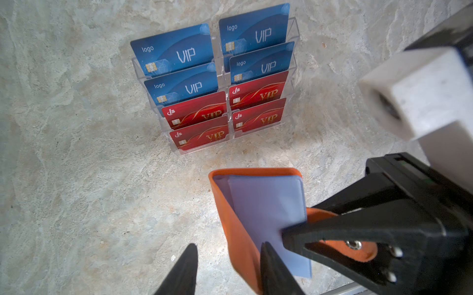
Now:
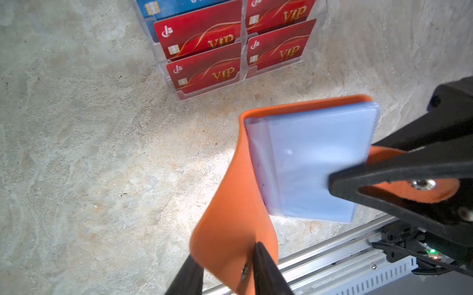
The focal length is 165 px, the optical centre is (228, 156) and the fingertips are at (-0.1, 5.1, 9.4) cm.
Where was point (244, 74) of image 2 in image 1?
[233, 135]
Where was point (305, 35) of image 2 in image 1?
[280, 107]
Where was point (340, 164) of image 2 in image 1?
[287, 221]
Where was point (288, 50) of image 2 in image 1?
[268, 118]
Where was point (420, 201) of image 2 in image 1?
[356, 260]
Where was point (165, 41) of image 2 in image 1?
[170, 117]
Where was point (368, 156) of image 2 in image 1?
[307, 216]
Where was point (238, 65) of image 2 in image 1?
[227, 129]
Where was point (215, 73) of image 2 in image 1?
[208, 135]
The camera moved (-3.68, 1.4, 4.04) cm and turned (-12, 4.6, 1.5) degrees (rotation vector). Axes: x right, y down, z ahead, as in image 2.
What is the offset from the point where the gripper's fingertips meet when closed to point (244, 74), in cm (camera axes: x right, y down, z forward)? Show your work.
In image 1: (233, 135)
Lens distortion: small
Without the rotation = (233, 135) rotated by (12, -4.6, -1.5) degrees = (219, 98)
Parallax in x = 219 - 244 = -25 px
Pixels from centre = 219 - 228 = -9 px
Depth = (focal length * move right - pixels from centre * move ahead) / parallax = (165 * (-3.68) - (-9) * 4.04) / (-25) = (-607.2 - (-36.36)) / (-25) = -570.84 / (-25) = 22.8 cm
Right of the camera ≈ 2.4 cm
Down from the camera ≈ -10.7 cm
From the fingertips = (right, down, depth) - fingertips = (2.4, -10.7, 22.8) - (-0.1, 5.1, 9.4) = (2.5, -15.8, 13.4) cm
If I closed now, would that point be between the fingertips? no
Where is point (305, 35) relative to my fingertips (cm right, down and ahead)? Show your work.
In image 1: (280, 107)
Lens distortion: small
Without the rotation = (280, 107) rotated by (12, -4.6, -1.5) degrees = (268, 67)
Parallax in x = 268 - 305 = -37 px
Pixels from centre = 268 - 228 = 40 px
Depth = (focal length * move right - pixels from centre * move ahead) / parallax = (165 * (-3.68) - 40 * 4.04) / (-37) = (-607.2 - 161.6) / (-37) = -768.8 / (-37) = 20.8 cm
Right of the camera ≈ 9.8 cm
Down from the camera ≈ -14.4 cm
From the fingertips = (right, down, depth) - fingertips = (9.8, -14.4, 20.8) - (-0.1, 5.1, 9.4) = (9.9, -19.5, 11.4) cm
If I closed now, would that point be between the fingertips? no
